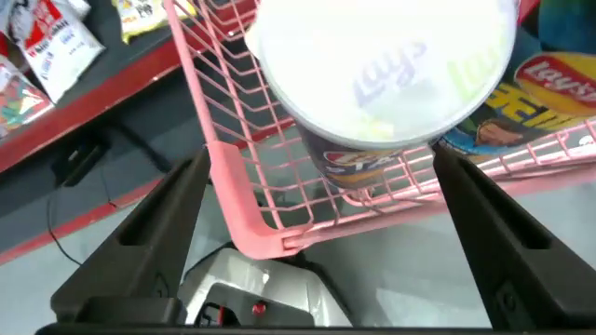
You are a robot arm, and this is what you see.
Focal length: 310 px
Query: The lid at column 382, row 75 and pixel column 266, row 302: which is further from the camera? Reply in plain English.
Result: Out of the lid at column 382, row 75 and pixel column 266, row 302, the one further from the camera is pixel column 266, row 302.
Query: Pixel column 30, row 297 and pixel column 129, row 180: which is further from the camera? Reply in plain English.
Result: Out of pixel column 30, row 297 and pixel column 129, row 180, the one further from the camera is pixel column 30, row 297.
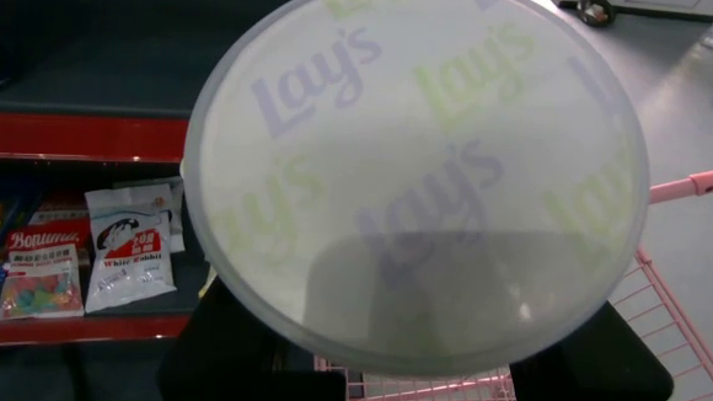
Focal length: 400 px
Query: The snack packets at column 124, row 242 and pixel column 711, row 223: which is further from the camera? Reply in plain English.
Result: Out of the snack packets at column 124, row 242 and pixel column 711, row 223, the one further from the camera is pixel column 711, row 223.
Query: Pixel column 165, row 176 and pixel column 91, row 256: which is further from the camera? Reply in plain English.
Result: Out of pixel column 165, row 176 and pixel column 91, row 256, the one further from the camera is pixel column 165, row 176.
